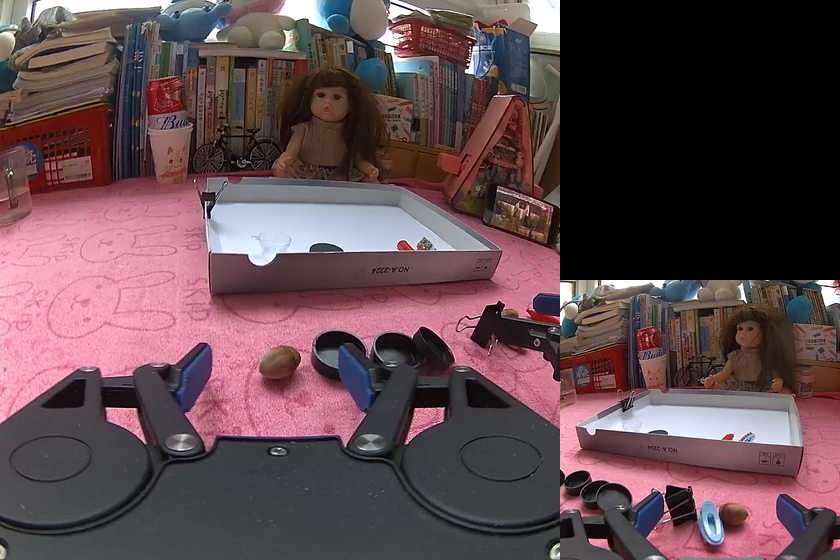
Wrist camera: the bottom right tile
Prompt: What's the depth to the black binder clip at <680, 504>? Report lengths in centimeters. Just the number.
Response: 17.0

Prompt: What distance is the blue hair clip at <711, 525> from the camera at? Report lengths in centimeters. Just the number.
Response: 16.7

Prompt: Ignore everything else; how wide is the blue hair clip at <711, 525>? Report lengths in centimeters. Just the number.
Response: 1.8

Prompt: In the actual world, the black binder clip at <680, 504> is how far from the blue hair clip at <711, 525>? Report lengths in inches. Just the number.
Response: 1.1

